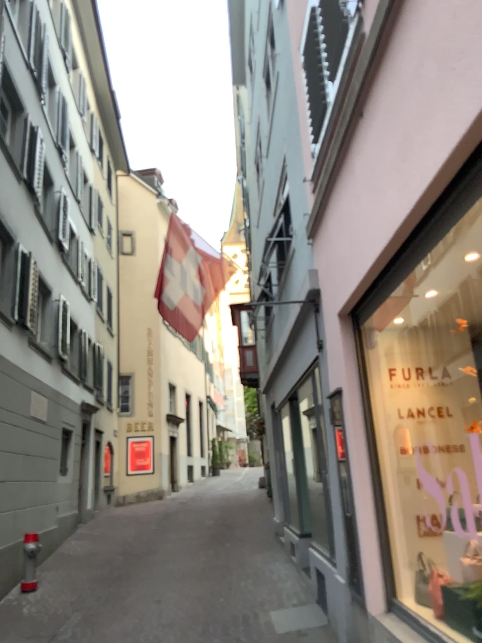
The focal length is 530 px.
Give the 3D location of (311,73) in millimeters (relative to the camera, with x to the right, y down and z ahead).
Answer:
(541, -1925, 4109)

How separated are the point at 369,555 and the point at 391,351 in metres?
1.51

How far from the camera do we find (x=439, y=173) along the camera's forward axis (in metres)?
2.20

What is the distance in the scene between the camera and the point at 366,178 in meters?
3.22

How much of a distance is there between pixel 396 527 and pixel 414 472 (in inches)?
16.3

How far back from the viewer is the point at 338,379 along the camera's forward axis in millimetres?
4191

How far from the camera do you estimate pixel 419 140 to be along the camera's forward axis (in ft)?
7.79

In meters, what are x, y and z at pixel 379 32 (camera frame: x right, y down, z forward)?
(0.72, -1.51, 2.77)

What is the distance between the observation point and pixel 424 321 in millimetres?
4043

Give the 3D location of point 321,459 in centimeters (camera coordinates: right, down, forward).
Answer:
(74, 131, 492)

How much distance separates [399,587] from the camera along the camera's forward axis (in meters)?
3.70

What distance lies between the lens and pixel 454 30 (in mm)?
1978

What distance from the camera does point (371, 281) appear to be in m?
3.44

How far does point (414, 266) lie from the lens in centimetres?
297

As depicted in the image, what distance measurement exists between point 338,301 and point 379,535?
169 cm
